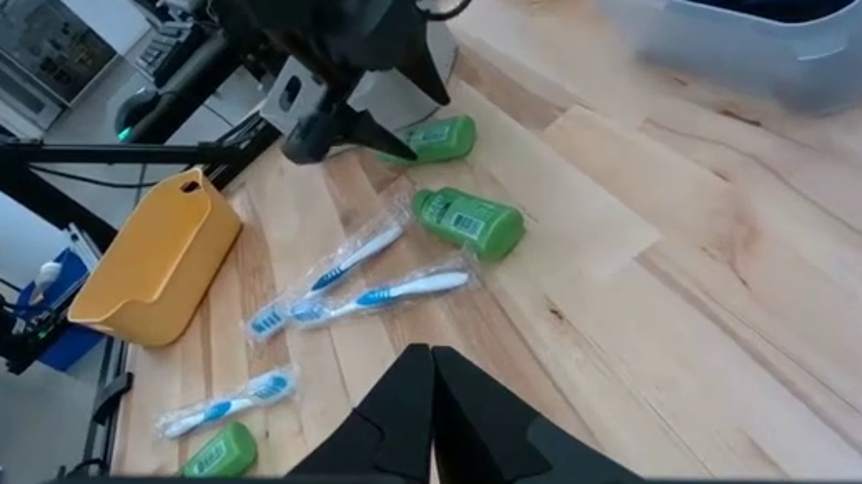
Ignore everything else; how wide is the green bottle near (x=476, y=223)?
around 1.4 inches
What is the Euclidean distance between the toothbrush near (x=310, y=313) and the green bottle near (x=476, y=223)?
around 6.4 inches
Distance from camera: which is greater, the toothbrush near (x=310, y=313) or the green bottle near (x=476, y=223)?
the toothbrush
